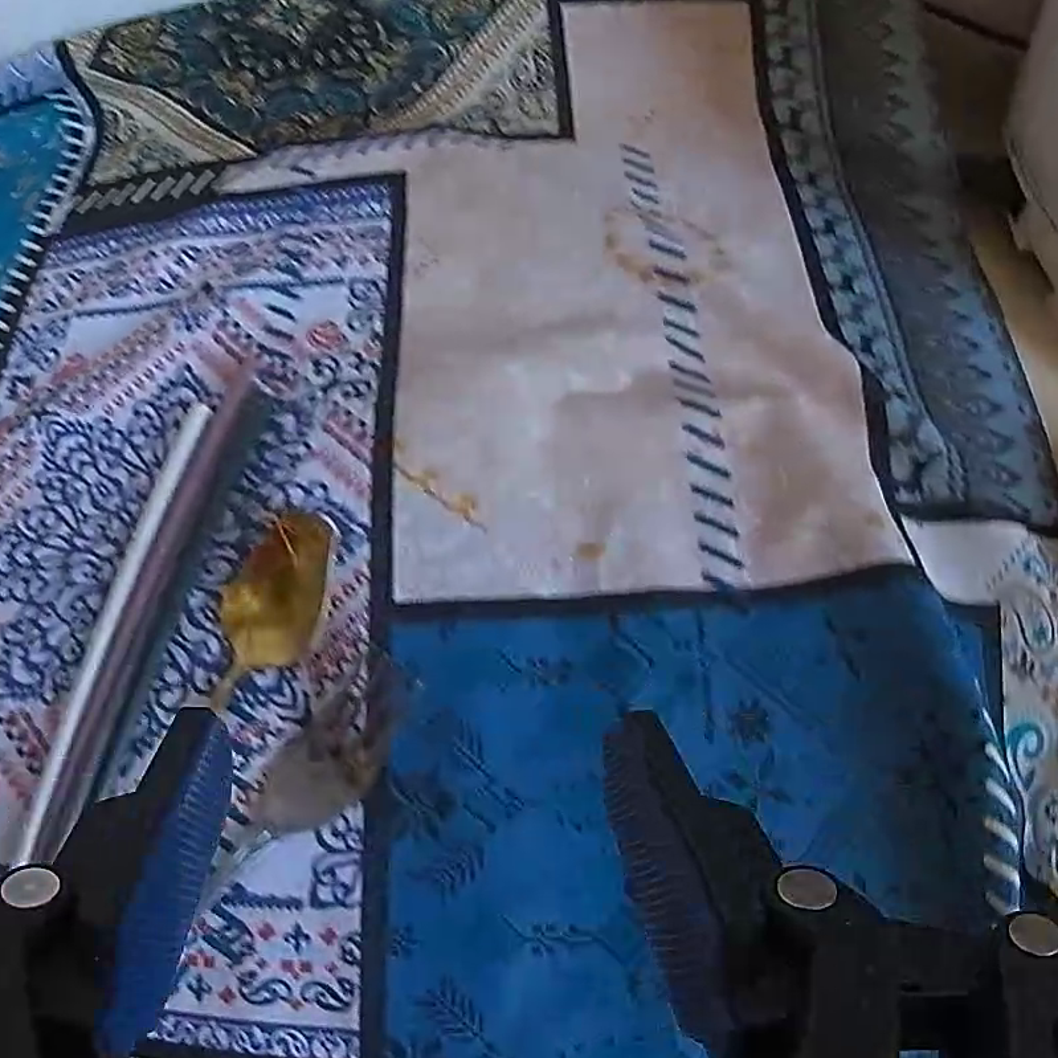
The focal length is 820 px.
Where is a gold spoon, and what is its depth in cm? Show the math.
Position in the image: (274, 600)
Edge pixels: (220, 602), (317, 626)
Span in pixels = √((317 - 220)² + (626 - 602)²) = 100 px
Physical span ≈ 3.1 cm
Depth = focal length · physical span / span in pixels = 820 · 3.1 / 100 = 25.4 cm
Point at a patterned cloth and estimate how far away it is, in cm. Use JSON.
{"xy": [583, 260], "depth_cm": 29.3}
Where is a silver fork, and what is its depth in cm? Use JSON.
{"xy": [334, 762], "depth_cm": 22.4}
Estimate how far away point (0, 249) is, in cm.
35.2
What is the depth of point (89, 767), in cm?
22.9
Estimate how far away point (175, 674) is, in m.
0.242
